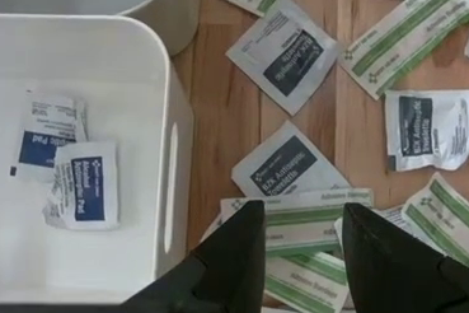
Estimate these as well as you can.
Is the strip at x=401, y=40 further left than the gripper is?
no

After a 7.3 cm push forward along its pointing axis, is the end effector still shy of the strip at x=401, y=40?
yes

